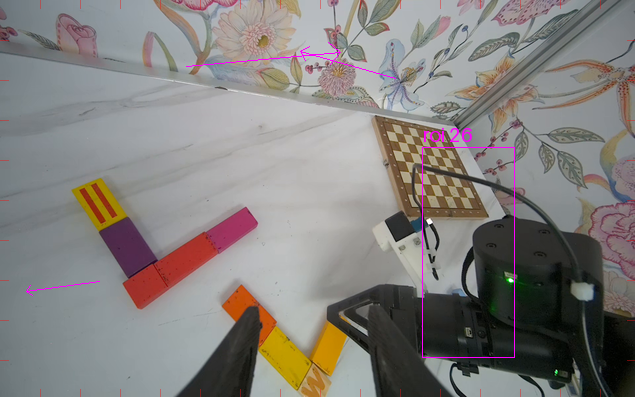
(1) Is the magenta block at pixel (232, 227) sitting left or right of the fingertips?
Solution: left
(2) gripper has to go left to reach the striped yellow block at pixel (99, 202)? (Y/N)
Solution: Y.
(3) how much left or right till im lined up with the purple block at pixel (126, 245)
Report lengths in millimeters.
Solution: 205 left
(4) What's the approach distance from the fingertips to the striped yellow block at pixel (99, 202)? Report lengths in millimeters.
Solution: 157
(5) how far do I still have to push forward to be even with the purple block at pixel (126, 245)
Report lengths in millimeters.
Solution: 131
